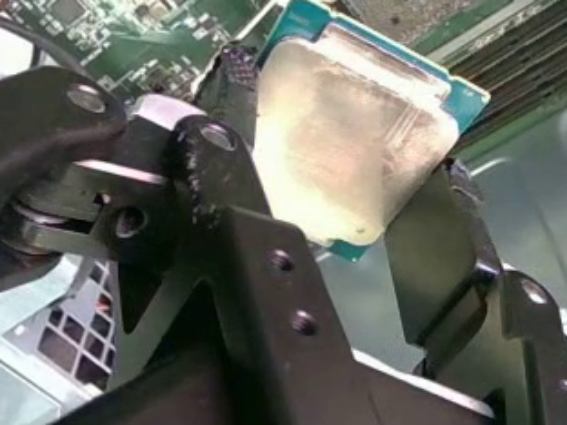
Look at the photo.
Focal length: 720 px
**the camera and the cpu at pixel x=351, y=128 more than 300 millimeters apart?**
no

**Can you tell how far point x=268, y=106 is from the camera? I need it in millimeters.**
141 millimeters

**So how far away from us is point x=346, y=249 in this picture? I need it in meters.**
0.160 meters

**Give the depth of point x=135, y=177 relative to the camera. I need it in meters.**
0.110 meters

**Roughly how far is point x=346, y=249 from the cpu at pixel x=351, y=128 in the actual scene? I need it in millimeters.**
29 millimeters

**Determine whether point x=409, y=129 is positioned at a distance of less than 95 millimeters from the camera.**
no

